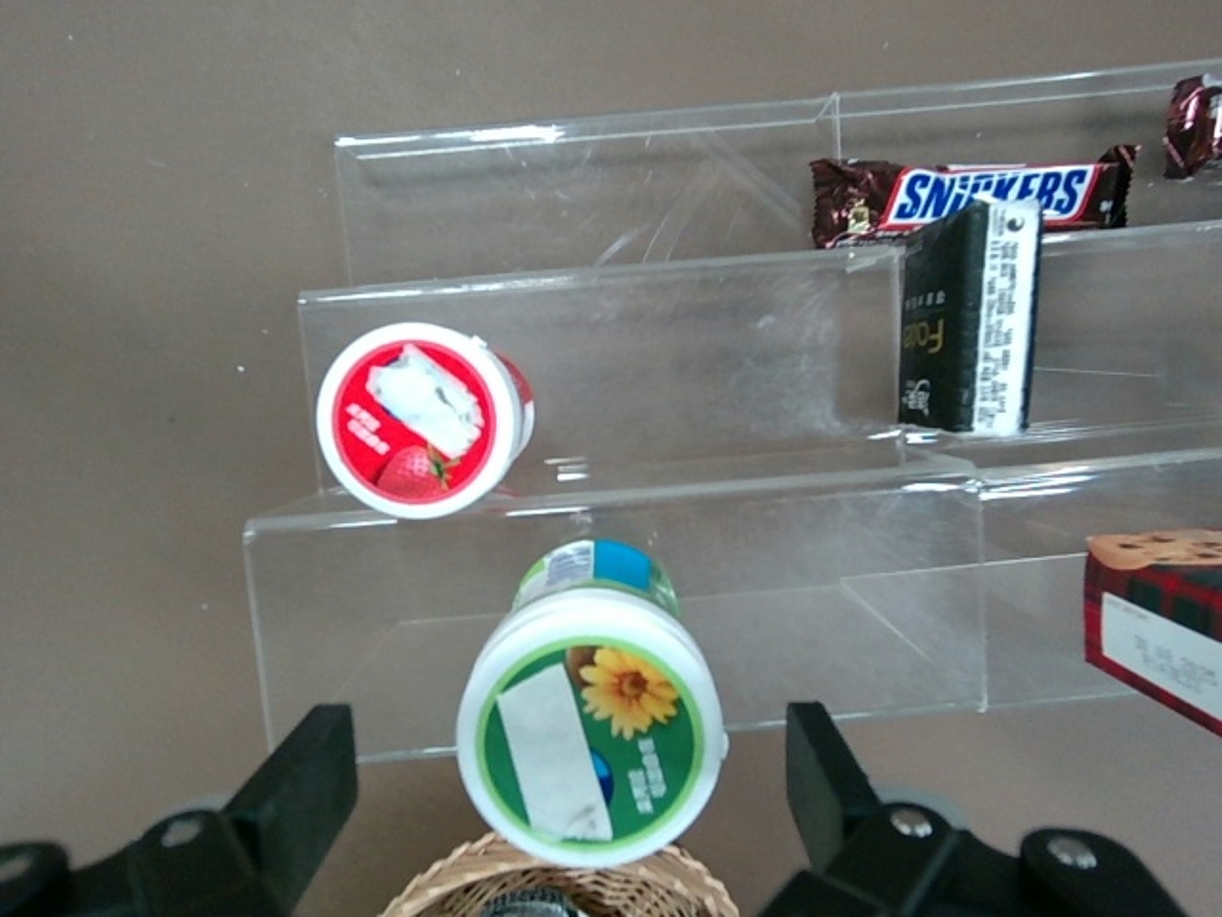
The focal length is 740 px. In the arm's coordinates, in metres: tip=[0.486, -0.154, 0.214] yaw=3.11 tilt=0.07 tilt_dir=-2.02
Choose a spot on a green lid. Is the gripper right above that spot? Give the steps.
Green lid: pixel (590, 723)
Where the gripper would land: (573, 712)
Offset right in the image ≈ 0.004 m
Offset up in the image ≈ 0.002 m
Image right, in the arm's axes = (cos(yaw), sin(yaw)) = (cos(3.11), sin(3.11)) = (-1.000, 0.032)
Image up, in the arm's axes = (-sin(yaw), cos(yaw)) = (-0.032, -1.000)
Move = offset right × image right + offset up × image up = 0.004 × (-1.000, 0.032) + 0.002 × (-0.032, -1.000) = (-0.004, -0.002) m
New position = tip + move = (0.486, -0.154) + (-0.004, -0.002) = (0.482, -0.156) m
Distance to move = √((-0.004)² + (-0.002)²) = 0.004 m
Lined up (within 0.02 m)? 0.004 < 0.02, so yes
